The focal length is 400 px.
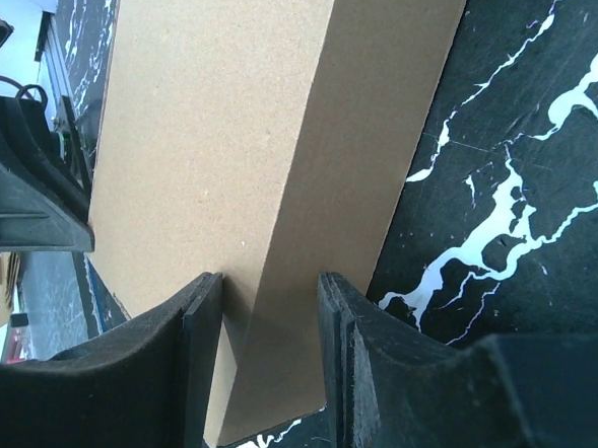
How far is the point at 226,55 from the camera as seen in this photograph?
0.146 m

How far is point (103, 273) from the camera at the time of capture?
9.66 inches

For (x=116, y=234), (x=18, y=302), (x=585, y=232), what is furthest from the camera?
(x=18, y=302)

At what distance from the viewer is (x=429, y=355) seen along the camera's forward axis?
0.225 ft

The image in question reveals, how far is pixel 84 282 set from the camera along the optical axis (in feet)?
1.581

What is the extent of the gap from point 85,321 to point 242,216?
0.433m

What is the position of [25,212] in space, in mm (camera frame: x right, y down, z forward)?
(-181, -8, 259)

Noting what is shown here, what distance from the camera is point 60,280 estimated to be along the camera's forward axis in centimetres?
58.1

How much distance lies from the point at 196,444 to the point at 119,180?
0.533 feet

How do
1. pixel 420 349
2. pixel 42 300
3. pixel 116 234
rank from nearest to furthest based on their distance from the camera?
1. pixel 420 349
2. pixel 116 234
3. pixel 42 300

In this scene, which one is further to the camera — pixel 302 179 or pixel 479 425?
pixel 302 179

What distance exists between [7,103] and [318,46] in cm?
26.4

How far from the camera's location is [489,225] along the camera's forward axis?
0.448ft

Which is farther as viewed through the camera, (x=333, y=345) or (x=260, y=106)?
(x=260, y=106)

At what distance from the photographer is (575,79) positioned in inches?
4.74

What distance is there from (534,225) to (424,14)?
8.0cm

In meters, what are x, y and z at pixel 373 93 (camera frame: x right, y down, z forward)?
(0.025, -0.043, 0.134)

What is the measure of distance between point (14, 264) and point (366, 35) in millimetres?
978

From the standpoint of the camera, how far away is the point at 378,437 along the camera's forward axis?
0.217 feet

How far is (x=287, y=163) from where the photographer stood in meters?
0.122

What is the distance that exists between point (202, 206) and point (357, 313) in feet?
0.285

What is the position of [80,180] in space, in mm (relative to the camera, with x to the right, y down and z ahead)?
(-276, -55, 499)
